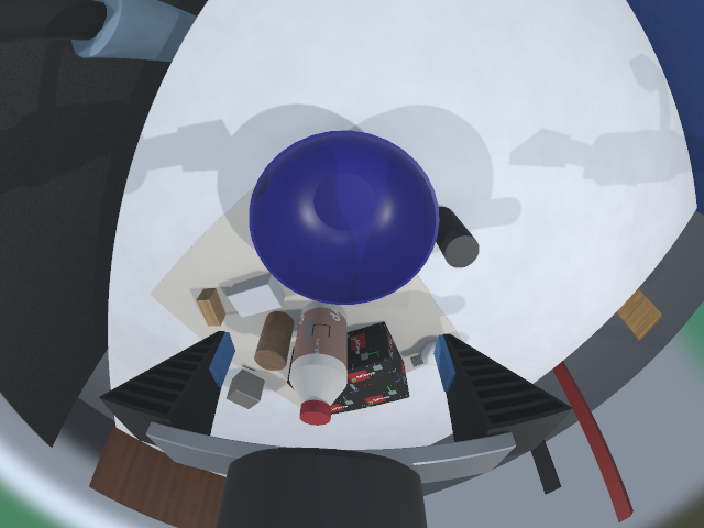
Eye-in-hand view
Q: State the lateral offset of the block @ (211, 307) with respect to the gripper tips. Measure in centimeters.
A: Just about 16.7 cm left.
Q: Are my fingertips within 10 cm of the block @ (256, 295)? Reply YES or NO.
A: NO
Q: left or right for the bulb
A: I'm going with right.
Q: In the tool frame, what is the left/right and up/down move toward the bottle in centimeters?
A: Move 2.3 cm left and 12.7 cm down.
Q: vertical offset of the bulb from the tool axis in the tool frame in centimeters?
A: Jog 20.9 cm down.
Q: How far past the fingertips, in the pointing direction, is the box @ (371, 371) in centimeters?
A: Still 13.4 cm.
